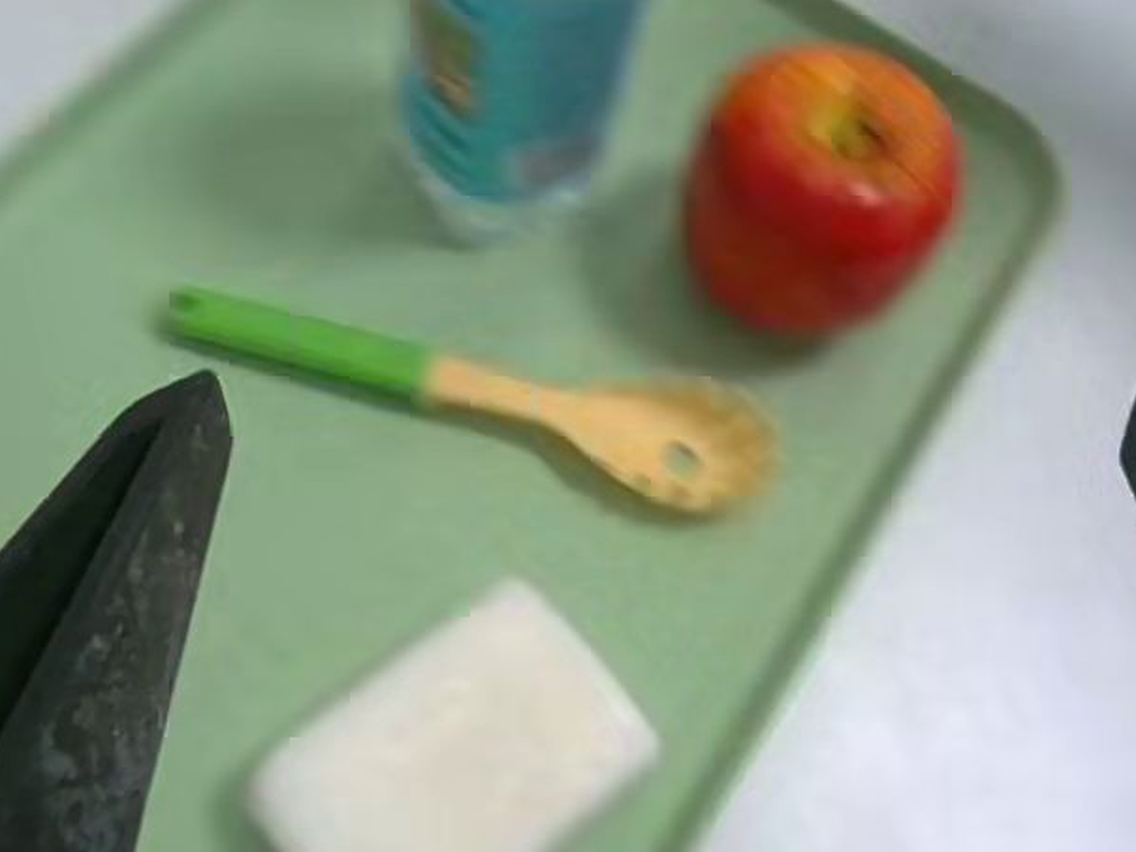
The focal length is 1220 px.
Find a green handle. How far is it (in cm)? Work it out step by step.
Location: (226, 322)
Opposite edges: (171, 307), (424, 374)
Size in pixels = √((424 - 171)² + (374 - 307)²) = 262 px
Physical size ≈ 7.4 cm
Distance from the camera = focal length · physical size / size in pixels = 1220 · 7.4 / 262 = 34.5 cm
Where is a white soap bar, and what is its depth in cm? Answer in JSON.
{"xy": [435, 783], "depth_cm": 28.0}
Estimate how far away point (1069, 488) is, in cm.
37.0
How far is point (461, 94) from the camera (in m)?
0.316
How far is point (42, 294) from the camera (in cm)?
34.3
